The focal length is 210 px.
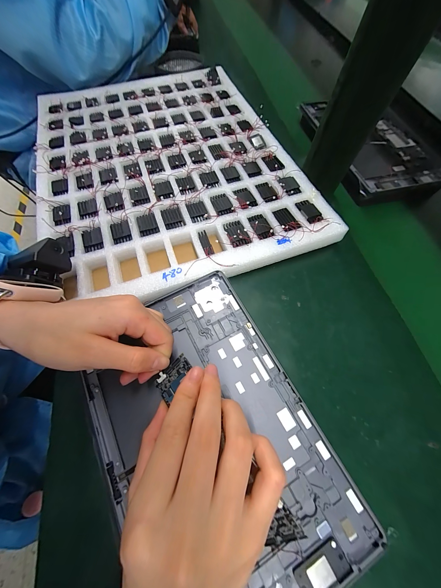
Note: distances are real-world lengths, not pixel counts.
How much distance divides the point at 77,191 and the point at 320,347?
0.39 metres

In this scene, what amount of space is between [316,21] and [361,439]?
1120 millimetres

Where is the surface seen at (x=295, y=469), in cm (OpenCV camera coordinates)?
(6.0, 14.2, 16.8)

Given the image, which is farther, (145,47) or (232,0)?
(232,0)

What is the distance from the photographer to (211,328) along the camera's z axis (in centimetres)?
21.4

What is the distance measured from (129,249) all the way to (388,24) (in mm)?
324

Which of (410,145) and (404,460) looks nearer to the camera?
(404,460)

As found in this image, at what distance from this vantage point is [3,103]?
48.2 cm

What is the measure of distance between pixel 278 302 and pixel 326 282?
0.225 feet

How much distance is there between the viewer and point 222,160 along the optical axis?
325mm

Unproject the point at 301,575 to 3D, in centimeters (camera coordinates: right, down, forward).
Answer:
(5.6, 19.2, 14.2)

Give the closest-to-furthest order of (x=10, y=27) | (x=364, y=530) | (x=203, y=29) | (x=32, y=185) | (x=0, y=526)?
(x=364, y=530)
(x=0, y=526)
(x=10, y=27)
(x=203, y=29)
(x=32, y=185)

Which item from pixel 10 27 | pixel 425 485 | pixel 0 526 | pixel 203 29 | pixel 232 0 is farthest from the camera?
pixel 232 0

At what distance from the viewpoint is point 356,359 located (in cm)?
22.8

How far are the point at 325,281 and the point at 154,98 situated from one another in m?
0.46

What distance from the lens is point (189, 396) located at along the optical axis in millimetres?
132

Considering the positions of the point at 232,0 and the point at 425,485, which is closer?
the point at 425,485

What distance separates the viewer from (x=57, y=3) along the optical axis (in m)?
0.34

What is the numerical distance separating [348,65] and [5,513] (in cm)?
63.9

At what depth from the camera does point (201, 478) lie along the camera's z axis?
0.330 feet

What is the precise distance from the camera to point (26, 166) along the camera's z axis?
60.9 cm

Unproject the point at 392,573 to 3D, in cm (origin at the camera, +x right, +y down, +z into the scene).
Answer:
(13.4, 21.8, 16.2)

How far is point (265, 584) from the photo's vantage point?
0.14 meters
